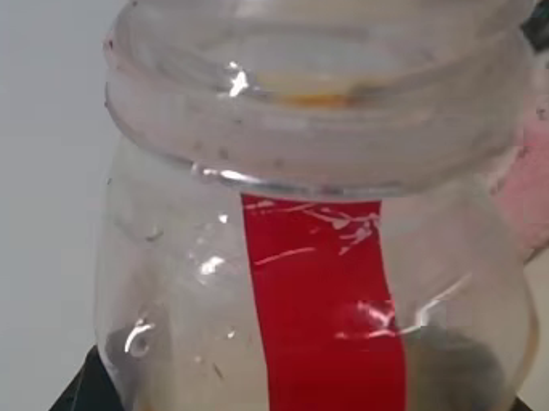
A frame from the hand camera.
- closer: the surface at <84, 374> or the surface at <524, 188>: the surface at <84, 374>
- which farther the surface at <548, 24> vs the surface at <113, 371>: the surface at <548, 24>
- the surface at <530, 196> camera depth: 13.6 inches
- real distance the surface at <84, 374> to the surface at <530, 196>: 12.4 inches
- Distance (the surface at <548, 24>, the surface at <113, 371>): 20.2 inches
